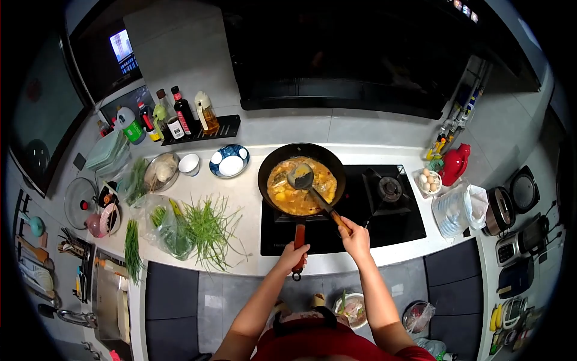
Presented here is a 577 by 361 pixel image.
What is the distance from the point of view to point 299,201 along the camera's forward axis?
0.687 m

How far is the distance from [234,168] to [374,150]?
0.743 m

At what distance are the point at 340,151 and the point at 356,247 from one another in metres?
0.605

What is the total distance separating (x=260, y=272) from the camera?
64.7 centimetres

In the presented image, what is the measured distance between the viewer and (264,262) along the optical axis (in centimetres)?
66.4

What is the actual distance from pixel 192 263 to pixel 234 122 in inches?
25.16

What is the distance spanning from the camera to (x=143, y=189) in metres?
0.769

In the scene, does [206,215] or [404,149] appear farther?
[404,149]

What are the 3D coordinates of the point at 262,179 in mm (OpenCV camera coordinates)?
(-99, -9, 700)

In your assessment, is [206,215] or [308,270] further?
[206,215]

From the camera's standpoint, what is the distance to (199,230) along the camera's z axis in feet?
2.361

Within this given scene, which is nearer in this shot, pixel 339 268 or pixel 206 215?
pixel 339 268

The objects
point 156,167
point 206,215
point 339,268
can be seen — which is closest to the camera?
point 339,268

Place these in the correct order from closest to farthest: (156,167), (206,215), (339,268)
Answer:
1. (339,268)
2. (206,215)
3. (156,167)

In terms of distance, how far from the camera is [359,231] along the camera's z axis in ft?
1.389

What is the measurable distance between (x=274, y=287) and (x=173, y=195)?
2.419 ft

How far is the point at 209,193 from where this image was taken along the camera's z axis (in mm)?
848

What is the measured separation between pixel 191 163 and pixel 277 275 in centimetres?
72.3

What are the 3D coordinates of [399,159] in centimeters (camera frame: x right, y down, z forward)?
(65.3, -13.4, 93.8)

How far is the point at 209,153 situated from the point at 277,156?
37.8 cm

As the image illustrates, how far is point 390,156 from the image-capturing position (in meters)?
0.937

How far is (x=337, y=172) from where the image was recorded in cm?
71.8

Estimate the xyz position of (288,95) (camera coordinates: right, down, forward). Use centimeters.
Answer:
(0.1, -31.3, 61.9)
